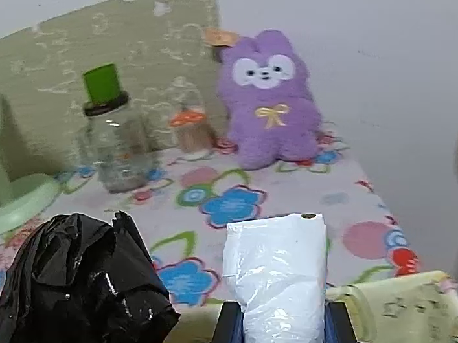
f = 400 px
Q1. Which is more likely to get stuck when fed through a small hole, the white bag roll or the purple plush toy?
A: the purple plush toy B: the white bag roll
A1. A

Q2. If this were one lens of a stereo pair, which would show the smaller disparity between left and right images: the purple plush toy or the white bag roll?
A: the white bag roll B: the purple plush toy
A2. B

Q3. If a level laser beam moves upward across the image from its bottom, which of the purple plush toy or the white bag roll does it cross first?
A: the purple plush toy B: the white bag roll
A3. B

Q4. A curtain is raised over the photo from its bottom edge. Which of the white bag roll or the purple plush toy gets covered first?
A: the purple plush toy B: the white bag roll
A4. B

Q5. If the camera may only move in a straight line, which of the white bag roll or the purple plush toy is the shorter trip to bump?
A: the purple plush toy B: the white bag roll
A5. B

